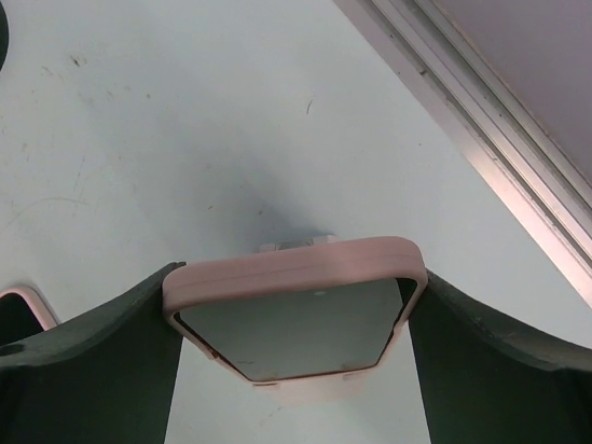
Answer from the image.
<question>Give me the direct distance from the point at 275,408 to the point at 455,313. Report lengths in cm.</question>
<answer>Approximately 22.3cm.</answer>
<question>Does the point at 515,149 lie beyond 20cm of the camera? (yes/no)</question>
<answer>yes</answer>
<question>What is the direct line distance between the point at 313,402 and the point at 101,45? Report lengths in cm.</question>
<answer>Approximately 29.5cm.</answer>
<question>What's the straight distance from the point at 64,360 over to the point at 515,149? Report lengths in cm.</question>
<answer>It comes to 31.7cm.</answer>
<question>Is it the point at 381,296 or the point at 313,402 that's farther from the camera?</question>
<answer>The point at 313,402.</answer>
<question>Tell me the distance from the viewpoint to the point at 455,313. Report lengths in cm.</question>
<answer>9.8cm from the camera.</answer>
